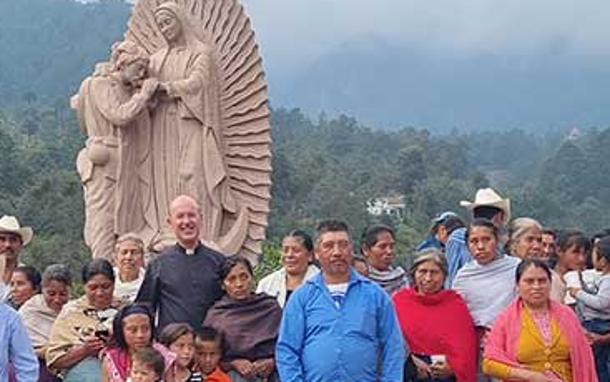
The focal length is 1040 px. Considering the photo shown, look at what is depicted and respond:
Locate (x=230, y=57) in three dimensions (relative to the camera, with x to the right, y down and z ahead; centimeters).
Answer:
(-57, -101, 788)

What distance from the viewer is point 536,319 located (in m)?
5.30

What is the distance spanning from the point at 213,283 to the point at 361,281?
3.06 ft

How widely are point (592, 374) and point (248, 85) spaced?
361 cm

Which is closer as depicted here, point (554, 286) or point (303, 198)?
point (554, 286)

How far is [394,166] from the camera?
48.1m

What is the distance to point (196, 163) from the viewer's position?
7593mm

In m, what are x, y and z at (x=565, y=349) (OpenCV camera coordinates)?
(1.28, 0.79, 5.27)

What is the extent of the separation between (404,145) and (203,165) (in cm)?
5170

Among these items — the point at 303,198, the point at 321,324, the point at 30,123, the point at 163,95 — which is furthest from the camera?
the point at 30,123

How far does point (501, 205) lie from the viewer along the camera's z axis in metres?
6.91

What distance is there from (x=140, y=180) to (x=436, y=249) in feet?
9.69

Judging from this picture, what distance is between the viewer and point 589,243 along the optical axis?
6731mm

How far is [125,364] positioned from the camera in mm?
4959

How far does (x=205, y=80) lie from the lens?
24.8 feet

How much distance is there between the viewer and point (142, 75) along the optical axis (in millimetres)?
7736

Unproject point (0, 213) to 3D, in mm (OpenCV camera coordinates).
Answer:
(-8859, 640, 29498)

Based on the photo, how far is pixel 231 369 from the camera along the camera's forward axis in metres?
5.24

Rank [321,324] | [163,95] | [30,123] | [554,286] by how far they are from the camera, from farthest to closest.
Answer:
[30,123]
[163,95]
[554,286]
[321,324]

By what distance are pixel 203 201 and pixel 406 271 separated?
1.80 m

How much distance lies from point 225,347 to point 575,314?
191 centimetres

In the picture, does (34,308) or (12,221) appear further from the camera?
(12,221)

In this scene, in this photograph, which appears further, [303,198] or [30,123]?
[30,123]
